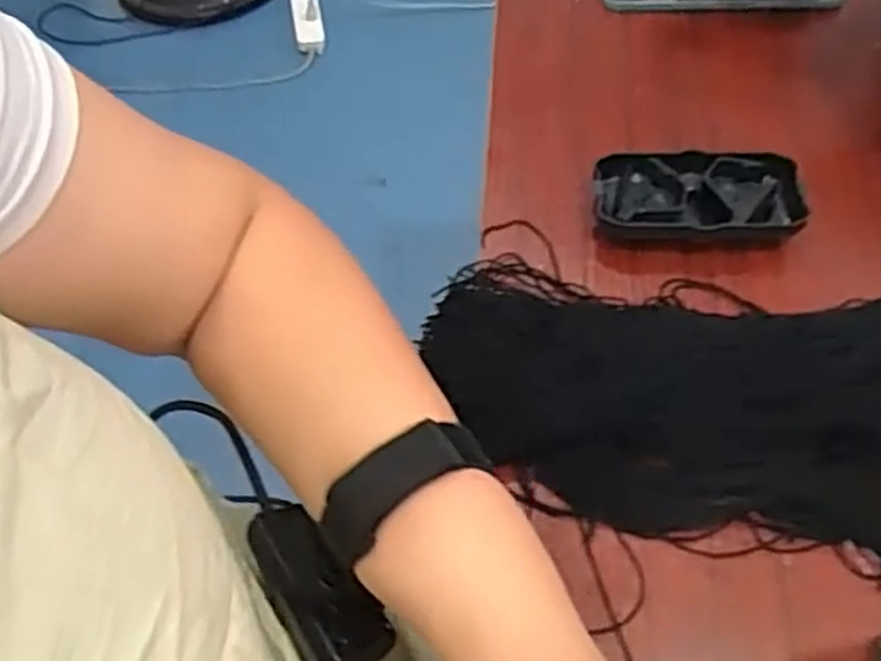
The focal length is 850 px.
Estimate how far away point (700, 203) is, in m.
0.46
